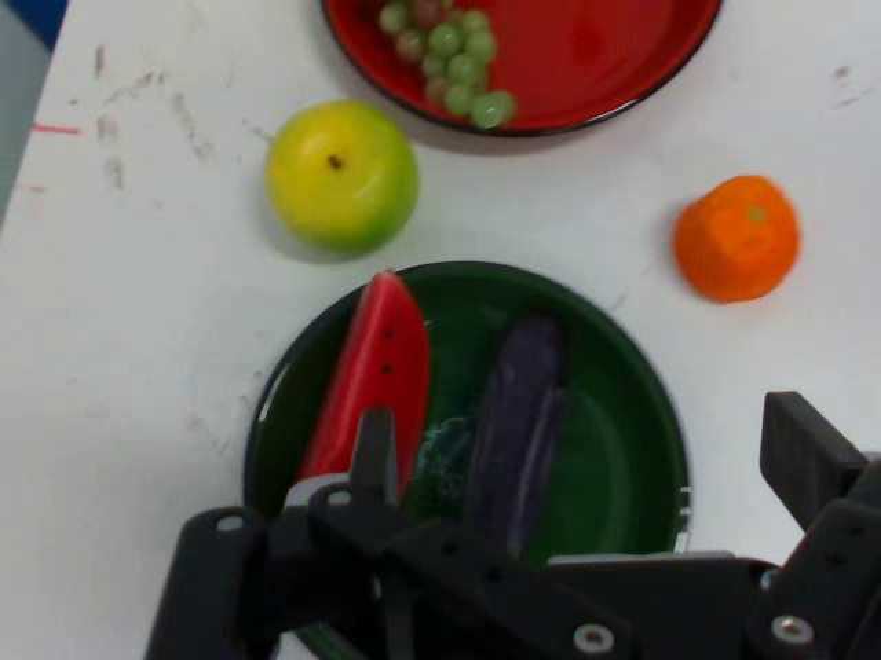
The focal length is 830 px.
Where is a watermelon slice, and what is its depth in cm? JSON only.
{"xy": [380, 371], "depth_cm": 39.3}
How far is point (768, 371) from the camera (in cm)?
44.5
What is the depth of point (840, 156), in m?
0.475
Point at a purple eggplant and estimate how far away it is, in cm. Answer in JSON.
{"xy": [521, 413], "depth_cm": 40.7}
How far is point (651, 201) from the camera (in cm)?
47.5
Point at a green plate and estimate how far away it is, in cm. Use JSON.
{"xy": [616, 498], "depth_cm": 42.7}
